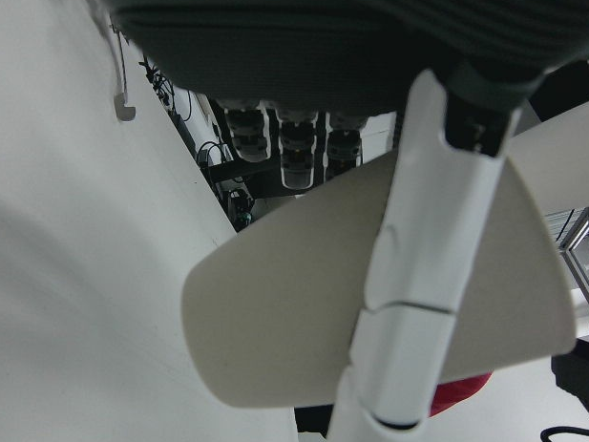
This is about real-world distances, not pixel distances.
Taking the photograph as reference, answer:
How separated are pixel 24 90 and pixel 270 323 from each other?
0.33m

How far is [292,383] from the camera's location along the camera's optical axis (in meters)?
0.12

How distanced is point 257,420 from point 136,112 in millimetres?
585

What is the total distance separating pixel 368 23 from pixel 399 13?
0.01 m

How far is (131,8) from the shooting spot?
0.237ft

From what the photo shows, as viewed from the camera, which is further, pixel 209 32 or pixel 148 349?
pixel 148 349

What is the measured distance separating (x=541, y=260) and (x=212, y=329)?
0.08 metres

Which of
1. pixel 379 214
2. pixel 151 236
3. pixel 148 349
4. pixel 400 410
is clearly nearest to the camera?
pixel 400 410

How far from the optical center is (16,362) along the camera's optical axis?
0.27 metres

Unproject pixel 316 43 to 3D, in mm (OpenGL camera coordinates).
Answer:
(4, 30, -76)

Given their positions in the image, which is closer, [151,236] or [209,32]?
[209,32]

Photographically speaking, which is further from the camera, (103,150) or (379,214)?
(103,150)

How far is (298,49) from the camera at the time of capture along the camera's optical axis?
0.253 ft

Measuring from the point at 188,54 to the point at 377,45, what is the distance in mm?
34

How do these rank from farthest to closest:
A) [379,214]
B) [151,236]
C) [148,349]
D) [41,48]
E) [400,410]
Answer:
[151,236] > [148,349] > [41,48] > [379,214] > [400,410]

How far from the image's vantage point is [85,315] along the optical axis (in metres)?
0.35

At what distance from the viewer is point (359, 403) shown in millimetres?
92

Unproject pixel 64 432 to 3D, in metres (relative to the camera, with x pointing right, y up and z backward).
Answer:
(-0.157, -0.145, -0.301)

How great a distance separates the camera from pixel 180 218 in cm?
64.1

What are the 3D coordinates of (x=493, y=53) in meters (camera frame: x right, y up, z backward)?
(0.028, 0.024, -0.063)

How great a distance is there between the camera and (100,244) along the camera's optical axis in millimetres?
402

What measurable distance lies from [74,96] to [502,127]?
17.01 inches

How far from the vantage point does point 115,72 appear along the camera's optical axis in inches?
20.67
